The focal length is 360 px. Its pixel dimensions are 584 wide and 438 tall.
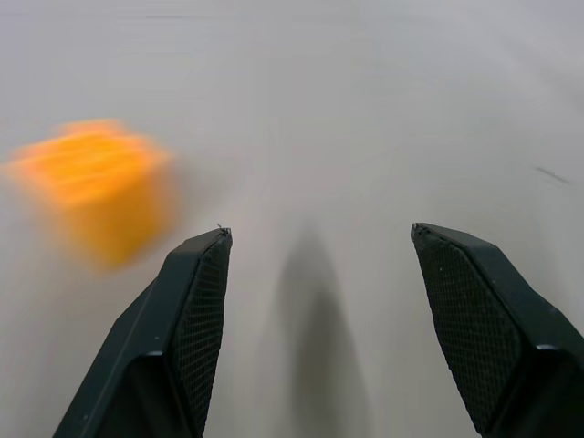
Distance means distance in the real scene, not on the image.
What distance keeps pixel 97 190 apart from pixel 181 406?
7.9 centimetres

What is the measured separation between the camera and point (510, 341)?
0.059 meters

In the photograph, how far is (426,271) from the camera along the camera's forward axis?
9.5 cm

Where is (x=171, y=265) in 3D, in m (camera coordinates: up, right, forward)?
(-0.009, -0.024, 0.072)

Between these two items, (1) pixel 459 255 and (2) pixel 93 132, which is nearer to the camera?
(1) pixel 459 255

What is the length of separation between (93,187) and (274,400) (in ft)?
0.288

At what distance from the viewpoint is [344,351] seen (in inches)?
4.98

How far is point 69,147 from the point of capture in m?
0.123

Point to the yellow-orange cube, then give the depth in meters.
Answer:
(92, 187), 0.112 meters

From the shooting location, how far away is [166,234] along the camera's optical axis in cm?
14.4

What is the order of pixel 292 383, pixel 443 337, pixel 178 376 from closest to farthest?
1. pixel 178 376
2. pixel 443 337
3. pixel 292 383

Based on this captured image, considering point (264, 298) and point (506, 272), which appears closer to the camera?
point (506, 272)

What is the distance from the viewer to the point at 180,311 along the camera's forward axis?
6.2 centimetres

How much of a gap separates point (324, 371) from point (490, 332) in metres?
0.070

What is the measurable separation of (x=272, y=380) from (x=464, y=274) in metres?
0.073

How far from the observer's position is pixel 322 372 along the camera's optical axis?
0.397ft

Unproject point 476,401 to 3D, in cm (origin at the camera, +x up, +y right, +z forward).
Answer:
(-3.5, 3.6, 6.9)

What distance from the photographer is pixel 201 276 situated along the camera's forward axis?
0.235ft
